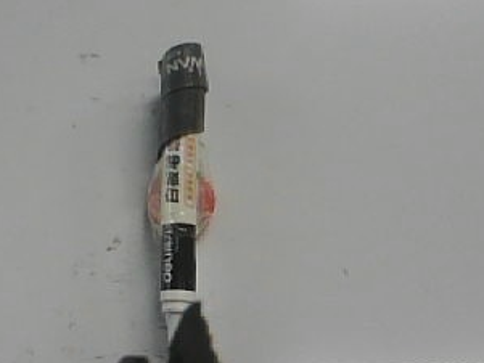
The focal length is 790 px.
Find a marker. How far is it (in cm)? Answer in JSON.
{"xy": [182, 66], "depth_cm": 33.6}
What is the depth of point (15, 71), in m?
0.374
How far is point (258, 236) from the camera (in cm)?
34.7
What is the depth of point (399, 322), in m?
0.334
